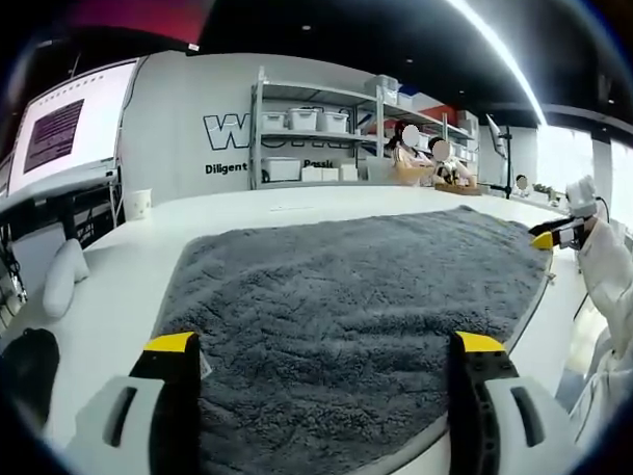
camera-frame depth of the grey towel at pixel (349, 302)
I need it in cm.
15.4 cm from the camera.
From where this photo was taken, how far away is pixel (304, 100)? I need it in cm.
It's 252.6 cm away.
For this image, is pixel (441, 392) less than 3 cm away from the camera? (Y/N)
N
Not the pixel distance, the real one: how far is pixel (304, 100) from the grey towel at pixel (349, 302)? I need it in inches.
119.5 in
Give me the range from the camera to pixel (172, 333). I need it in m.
0.109 m, roughly.
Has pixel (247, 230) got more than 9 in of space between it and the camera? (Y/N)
Y
